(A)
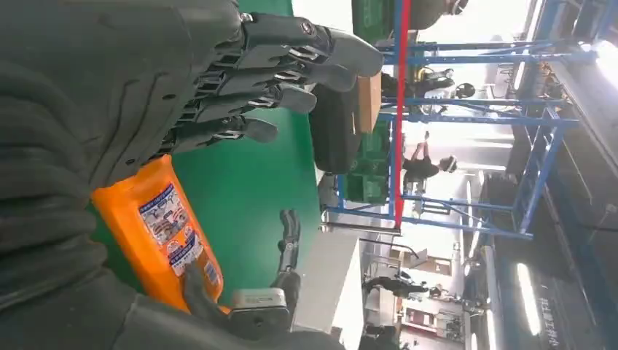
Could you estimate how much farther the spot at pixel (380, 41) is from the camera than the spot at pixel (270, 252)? about 5.4 feet
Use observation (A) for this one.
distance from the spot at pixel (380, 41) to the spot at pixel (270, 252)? about 6.9 feet
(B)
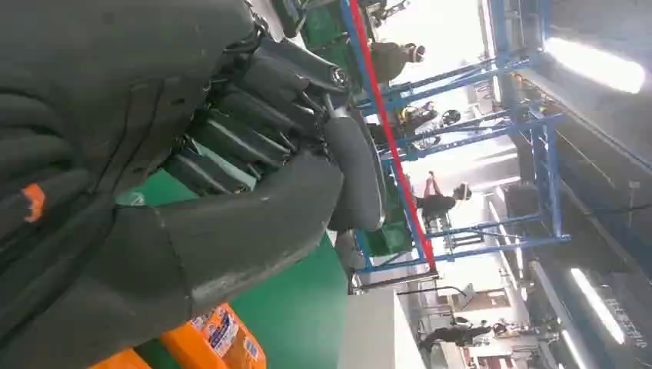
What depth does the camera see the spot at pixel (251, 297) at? about 1.9 feet
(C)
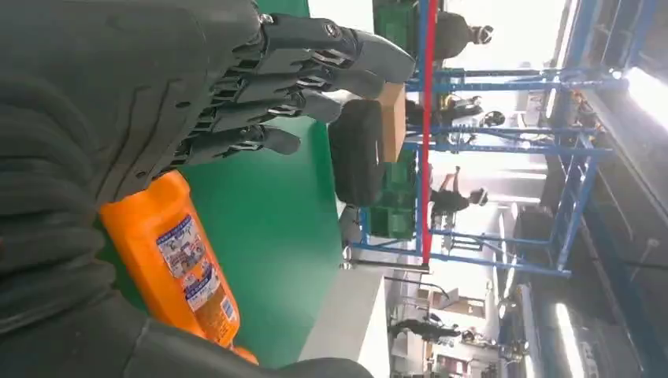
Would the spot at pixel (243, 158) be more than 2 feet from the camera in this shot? no
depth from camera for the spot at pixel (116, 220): about 0.9 feet
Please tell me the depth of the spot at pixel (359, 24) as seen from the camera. about 3.2 feet
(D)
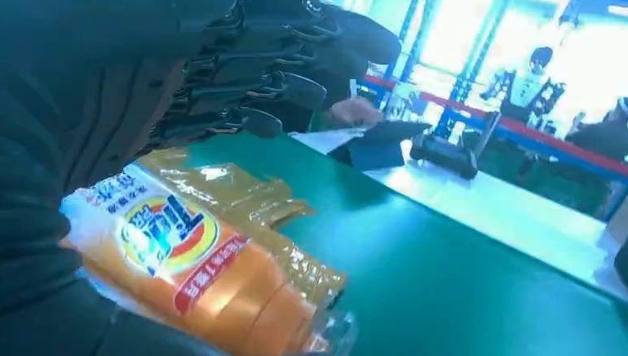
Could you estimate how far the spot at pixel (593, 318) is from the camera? about 1.2 feet
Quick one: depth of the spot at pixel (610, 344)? about 1.1 feet
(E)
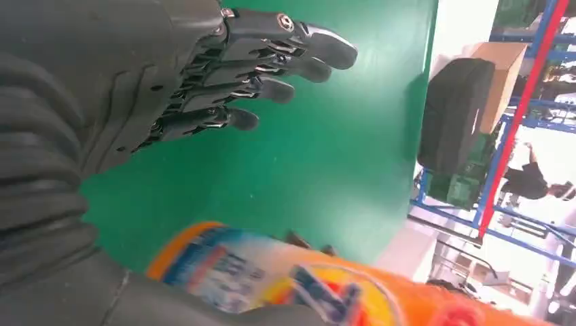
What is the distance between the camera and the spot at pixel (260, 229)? about 1.2 feet
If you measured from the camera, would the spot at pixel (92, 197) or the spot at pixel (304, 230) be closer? the spot at pixel (92, 197)
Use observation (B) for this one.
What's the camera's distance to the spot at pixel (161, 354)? about 1.3 feet
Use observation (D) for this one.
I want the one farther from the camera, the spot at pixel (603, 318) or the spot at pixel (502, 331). the spot at pixel (603, 318)
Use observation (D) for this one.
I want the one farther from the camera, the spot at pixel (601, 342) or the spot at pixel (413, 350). the spot at pixel (601, 342)
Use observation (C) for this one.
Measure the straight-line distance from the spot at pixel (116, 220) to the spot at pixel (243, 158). about 0.8 feet
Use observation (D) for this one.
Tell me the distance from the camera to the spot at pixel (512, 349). about 1.0 feet
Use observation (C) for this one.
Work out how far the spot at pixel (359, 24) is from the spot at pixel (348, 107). about 0.9 feet
